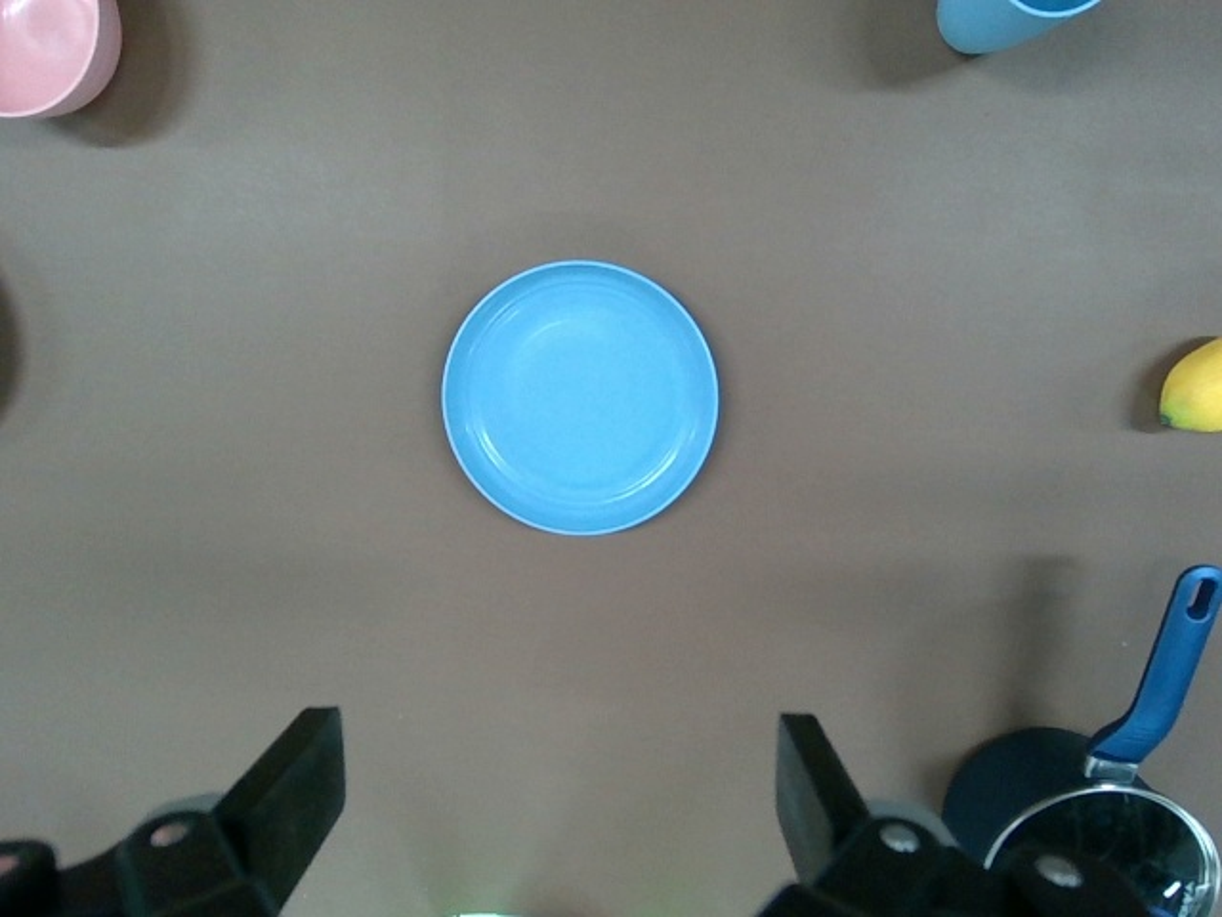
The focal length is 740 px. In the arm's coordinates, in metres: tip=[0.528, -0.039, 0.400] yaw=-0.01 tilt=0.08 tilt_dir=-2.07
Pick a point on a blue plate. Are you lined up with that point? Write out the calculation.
Blue plate: pixel (583, 400)
Going straight down, the gripper lands at: (617, 440)
Gap right in the picture ≈ -0.024 m
Gap up in the picture ≈ 0.030 m
Picture right, in the arm's axes = (cos(yaw), sin(yaw)) = (cos(-0.01), sin(-0.01)) = (1.000, -0.010)
Picture up, in the arm's axes = (-sin(yaw), cos(yaw)) = (0.010, 1.000)
Move = gap right × picture right + gap up × picture up = -0.024 × (1.000, -0.010) + 0.030 × (0.010, 1.000) = (-0.024, 0.030) m
Target = tip + move = (0.528, -0.039) + (-0.024, 0.030) = (0.504, -0.009) m
Length of the move = √((-0.024)² + 0.030²) = 0.038 m
Lined up (within 0.02 m)? 0.038 ≥ 0.02, so no
